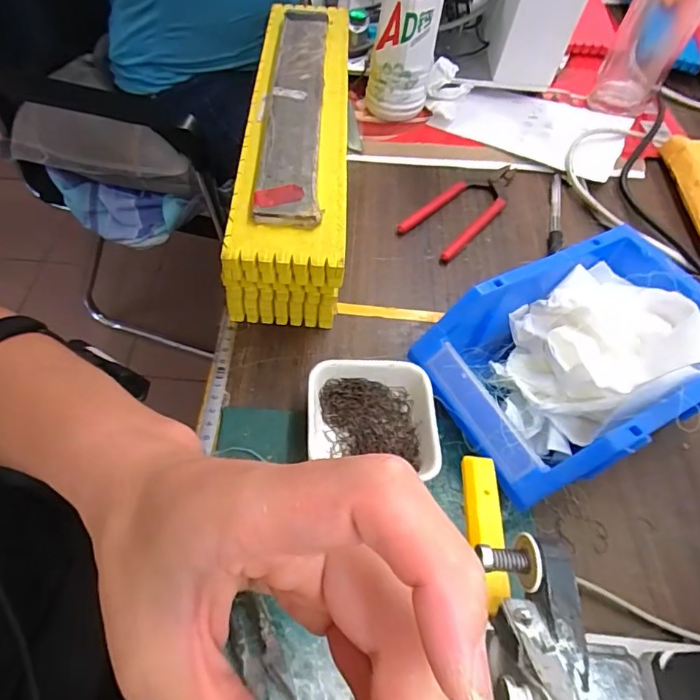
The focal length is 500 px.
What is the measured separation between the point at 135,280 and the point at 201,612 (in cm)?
132.1

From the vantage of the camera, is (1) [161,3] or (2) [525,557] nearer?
(2) [525,557]

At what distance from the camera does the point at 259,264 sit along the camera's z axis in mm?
320

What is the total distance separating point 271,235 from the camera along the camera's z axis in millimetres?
327

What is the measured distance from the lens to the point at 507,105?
56.3cm

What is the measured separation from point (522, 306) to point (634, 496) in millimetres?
142

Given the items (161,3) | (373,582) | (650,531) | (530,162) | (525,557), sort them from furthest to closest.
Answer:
(161,3) → (530,162) → (650,531) → (525,557) → (373,582)

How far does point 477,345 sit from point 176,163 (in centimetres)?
53.4

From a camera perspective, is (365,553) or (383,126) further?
(383,126)

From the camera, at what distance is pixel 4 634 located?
0.328 meters

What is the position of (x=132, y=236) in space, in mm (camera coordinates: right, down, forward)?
(-346, -182, 747)

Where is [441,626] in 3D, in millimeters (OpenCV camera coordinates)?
(18, 55, 107)

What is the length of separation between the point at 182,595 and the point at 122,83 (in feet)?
2.569

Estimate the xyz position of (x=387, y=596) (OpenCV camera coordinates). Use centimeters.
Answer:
(0.9, 6.2, 13.4)

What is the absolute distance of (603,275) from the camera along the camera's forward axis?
38.0 cm

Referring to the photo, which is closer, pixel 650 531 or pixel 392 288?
pixel 650 531

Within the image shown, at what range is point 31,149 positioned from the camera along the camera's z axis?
26.77 inches

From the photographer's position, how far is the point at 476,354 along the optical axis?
15.35 inches

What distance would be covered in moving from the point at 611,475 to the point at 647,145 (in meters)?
0.375

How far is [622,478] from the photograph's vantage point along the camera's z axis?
1.181ft

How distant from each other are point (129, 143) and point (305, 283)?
1.555 feet

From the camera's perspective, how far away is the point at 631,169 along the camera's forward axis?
52.5cm

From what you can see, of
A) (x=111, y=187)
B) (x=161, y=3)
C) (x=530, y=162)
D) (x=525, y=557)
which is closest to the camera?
(x=525, y=557)
